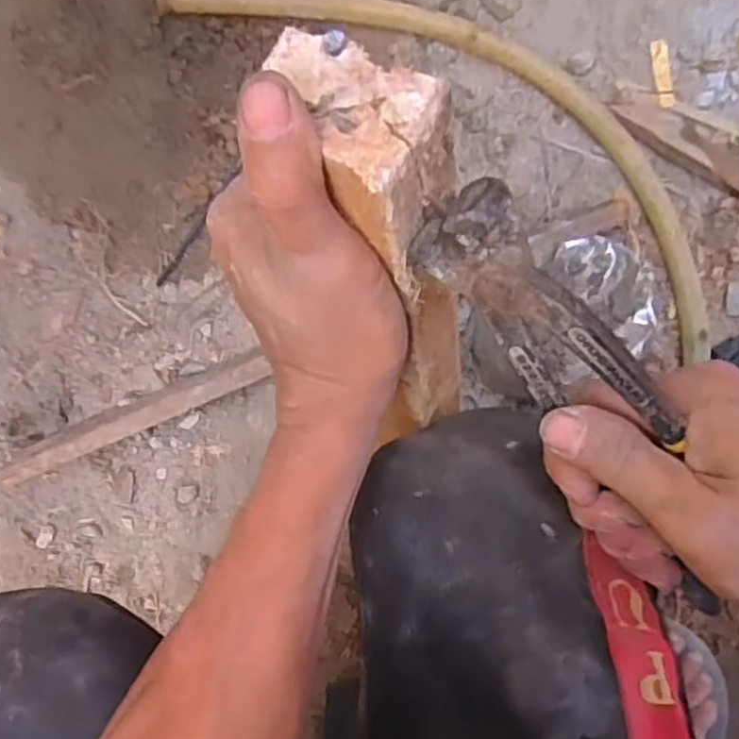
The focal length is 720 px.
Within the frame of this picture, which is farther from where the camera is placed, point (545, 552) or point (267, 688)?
point (545, 552)

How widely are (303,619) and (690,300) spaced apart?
0.528 meters

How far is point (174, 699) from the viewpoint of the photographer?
237 millimetres

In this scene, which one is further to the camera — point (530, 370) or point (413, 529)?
point (413, 529)

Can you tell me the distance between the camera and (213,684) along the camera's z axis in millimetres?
237

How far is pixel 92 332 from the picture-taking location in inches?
24.56

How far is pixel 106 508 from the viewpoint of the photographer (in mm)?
603

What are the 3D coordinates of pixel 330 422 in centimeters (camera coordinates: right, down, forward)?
(-1.6, 2.1, 26.9)

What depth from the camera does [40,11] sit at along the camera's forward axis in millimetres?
647

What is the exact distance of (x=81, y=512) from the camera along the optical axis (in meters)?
0.599

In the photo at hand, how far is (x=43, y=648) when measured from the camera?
0.888 ft

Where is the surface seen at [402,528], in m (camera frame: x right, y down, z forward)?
(0.014, 0.075, 0.330)

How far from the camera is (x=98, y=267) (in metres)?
0.622

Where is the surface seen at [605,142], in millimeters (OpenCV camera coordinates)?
(195, -186, 691)

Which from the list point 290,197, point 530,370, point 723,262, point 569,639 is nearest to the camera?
point 290,197

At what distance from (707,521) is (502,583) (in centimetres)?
9.6

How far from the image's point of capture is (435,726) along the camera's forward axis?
0.323 metres

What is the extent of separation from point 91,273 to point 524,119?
403 mm

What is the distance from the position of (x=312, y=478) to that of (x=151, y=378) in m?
0.396

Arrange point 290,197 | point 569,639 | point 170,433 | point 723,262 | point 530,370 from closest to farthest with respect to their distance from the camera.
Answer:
point 290,197 → point 530,370 → point 569,639 → point 170,433 → point 723,262

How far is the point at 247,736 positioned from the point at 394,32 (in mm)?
622

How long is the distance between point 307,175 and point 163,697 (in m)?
0.185

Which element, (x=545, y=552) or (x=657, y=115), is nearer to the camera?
(x=545, y=552)
